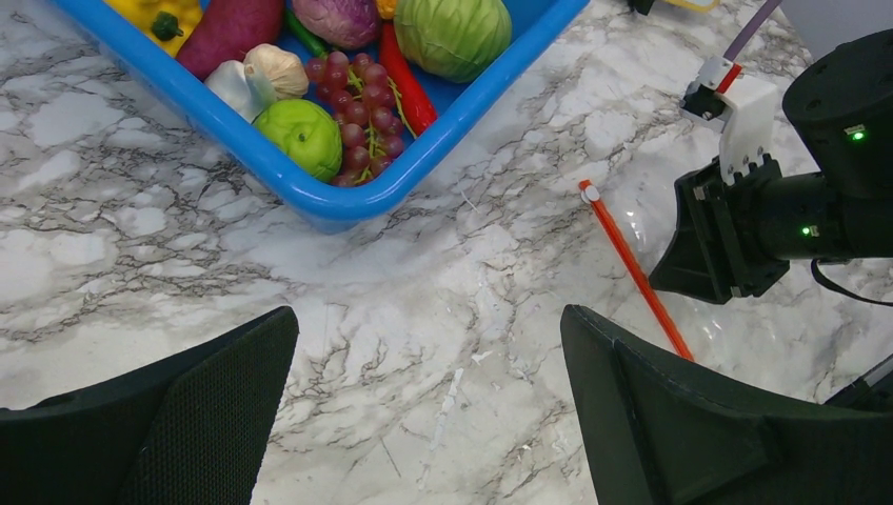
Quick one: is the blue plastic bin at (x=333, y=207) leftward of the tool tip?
Yes.
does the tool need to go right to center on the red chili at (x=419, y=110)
No.
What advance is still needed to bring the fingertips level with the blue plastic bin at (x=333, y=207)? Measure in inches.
3.5 in.
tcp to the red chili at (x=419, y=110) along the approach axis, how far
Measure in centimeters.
25.4 cm.
